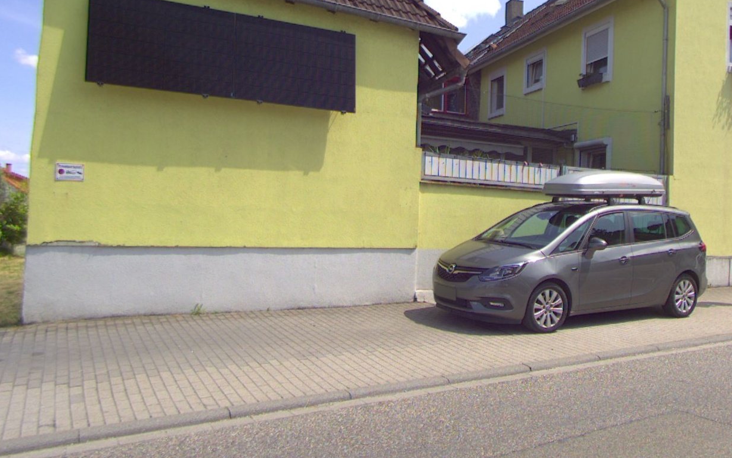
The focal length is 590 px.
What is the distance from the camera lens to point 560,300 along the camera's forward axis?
24.6 ft

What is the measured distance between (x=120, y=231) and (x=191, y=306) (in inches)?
50.6

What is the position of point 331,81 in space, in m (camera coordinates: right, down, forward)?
(-0.49, -2.05, 8.46)

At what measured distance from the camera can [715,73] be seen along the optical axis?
1181 centimetres

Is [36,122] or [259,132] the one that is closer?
[36,122]

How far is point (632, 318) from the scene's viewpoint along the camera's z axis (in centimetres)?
804

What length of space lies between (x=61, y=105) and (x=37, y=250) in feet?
5.56

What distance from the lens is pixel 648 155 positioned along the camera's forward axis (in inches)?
468

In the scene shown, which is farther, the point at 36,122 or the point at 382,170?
the point at 382,170

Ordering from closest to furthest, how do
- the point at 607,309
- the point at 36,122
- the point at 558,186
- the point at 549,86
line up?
1. the point at 36,122
2. the point at 558,186
3. the point at 607,309
4. the point at 549,86

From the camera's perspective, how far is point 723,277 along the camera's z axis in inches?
475

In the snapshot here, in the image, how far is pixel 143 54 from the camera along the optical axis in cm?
738

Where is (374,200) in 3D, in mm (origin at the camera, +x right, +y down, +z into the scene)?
(140, -423, 8858)

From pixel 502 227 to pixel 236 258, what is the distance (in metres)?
4.02

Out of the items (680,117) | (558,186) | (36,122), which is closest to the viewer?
(36,122)

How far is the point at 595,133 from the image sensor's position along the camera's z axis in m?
13.5

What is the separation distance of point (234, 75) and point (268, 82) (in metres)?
0.46

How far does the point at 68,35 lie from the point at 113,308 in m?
3.25

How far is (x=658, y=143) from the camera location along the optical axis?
37.8 feet

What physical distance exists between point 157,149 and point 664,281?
7320 millimetres

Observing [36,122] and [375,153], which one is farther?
[375,153]

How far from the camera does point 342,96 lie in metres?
8.34

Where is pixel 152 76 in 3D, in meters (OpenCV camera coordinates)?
(-2.66, -1.84, 7.46)
